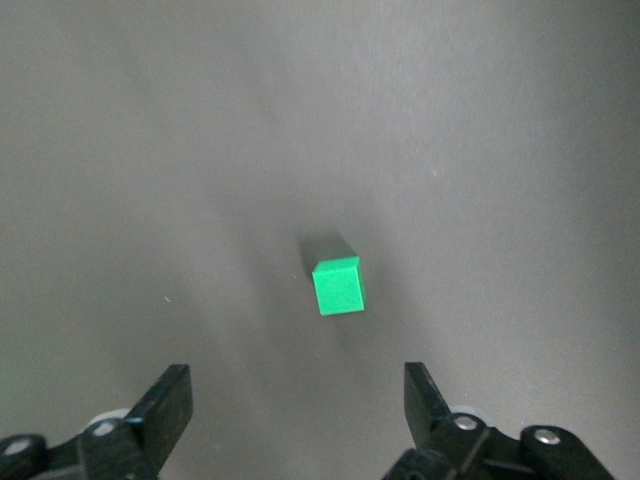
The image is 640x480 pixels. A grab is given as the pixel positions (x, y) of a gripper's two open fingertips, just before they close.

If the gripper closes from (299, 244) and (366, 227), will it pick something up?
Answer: No

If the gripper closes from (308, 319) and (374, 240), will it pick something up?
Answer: Yes

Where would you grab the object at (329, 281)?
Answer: [[308, 286], [375, 276]]

